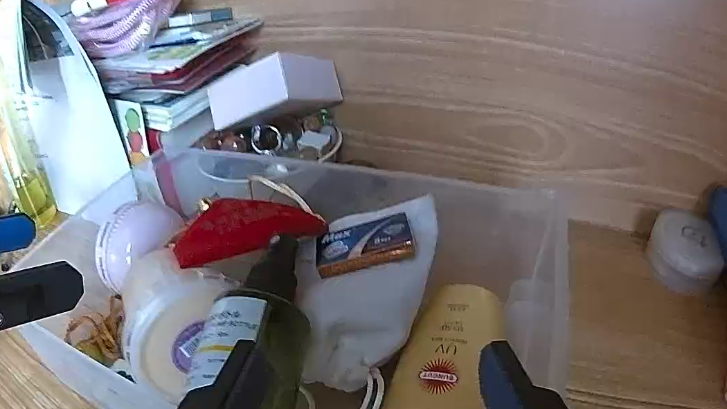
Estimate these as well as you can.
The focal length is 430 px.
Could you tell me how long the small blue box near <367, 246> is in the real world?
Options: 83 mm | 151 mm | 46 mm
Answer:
46 mm
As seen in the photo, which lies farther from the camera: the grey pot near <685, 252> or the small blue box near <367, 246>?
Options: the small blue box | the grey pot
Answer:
the grey pot
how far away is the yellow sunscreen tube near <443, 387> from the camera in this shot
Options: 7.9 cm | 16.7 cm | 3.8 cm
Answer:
16.7 cm
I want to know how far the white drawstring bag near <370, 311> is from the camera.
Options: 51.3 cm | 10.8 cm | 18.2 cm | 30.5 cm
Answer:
18.2 cm
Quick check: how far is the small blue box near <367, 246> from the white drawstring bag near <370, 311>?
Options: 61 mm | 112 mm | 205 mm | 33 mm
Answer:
33 mm
